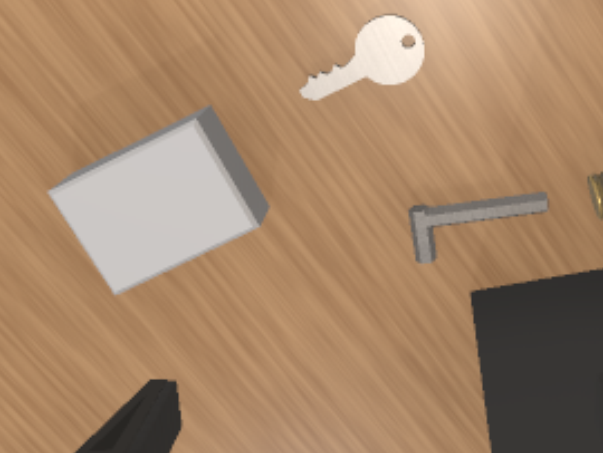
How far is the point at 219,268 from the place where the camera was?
26.7cm

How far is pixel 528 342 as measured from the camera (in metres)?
0.22

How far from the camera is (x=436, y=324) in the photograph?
0.26 meters

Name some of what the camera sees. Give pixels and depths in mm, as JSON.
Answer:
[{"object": "hex key", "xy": [467, 215], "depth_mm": 243}]

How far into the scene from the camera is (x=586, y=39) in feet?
0.74

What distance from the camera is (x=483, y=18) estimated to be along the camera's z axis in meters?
0.23
